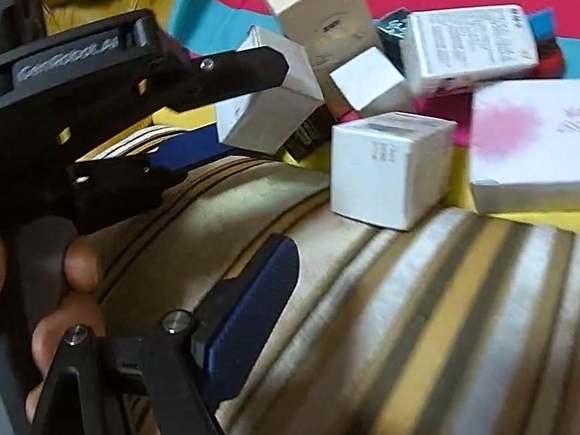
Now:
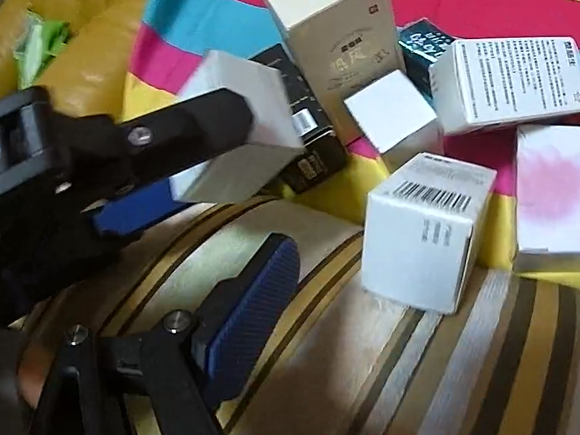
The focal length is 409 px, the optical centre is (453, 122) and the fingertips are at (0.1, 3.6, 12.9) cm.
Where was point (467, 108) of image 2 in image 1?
[422, 65]
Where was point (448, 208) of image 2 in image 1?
[394, 134]
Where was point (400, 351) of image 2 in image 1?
[355, 255]
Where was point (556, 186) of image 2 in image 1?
[506, 129]
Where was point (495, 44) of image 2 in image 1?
[446, 14]
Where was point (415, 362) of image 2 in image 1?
[367, 264]
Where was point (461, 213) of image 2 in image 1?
[404, 137]
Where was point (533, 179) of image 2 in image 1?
[486, 125]
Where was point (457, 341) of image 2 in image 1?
[405, 252]
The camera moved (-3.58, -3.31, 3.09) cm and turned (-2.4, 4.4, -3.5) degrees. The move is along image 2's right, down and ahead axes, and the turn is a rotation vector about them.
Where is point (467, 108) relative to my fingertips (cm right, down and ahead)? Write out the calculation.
Match in image 1: (422, 65)
Lens distortion: small
Without the rotation = (422, 65) rotated by (2.4, -4.4, 3.5) degrees = (394, 44)
Disparity in x = 394 - 467 = -73 px
Pixels from centre = 394 - 453 = -59 px
Depth = (focal length * move right - pixels from centre * move ahead) / disparity = (409 * (-3.58) - (-59) * 3.09) / (-73) = (-1464.22 - (-182.31)) / (-73) = -1281.91 / (-73) = 17.6 cm
Right of the camera = (x - centre x) * depth / focal length = (467 - 453) * 17.6 / 409 = 0.6 cm
Down from the camera = (y - centre y) * depth / focal length = (108 - 122) * 17.6 / 409 = -0.6 cm
From the fingertips = (right, down, depth) - fingertips = (0.6, -0.6, 17.6) - (0.1, 3.6, 12.9) = (0.5, -4.2, 4.7) cm
Would the fingertips close on that exact spot? no
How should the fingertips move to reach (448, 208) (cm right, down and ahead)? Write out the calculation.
Match in image 1: (394, 134)
Lens distortion: small
Without the rotation = (394, 134) rotated by (2.4, -4.4, 3.5) degrees = (361, 112)
Disparity in y = 112 - 208 = -96 px
Pixels from centre = 112 - 122 = -10 px
Depth = (focal length * move down - pixels from centre * move ahead) / disparity = (409 * (-3.31) - (-10) * 3.09) / (-96) = (-1353.79 - (-30.9)) / (-96) = -1322.89 / (-96) = 13.8 cm
Right of the camera = (x - centre x) * depth / focal length = (448 - 453) * 13.8 / 409 = -0.2 cm
Down from the camera = (y - centre y) * depth / focal length = (208 - 122) * 13.8 / 409 = 2.9 cm
From the fingertips = (right, down, depth) - fingertips = (-0.2, 2.9, 13.8) - (0.1, 3.6, 12.9) = (-0.3, -0.7, 0.9) cm
Would the fingertips close on that exact spot? maybe
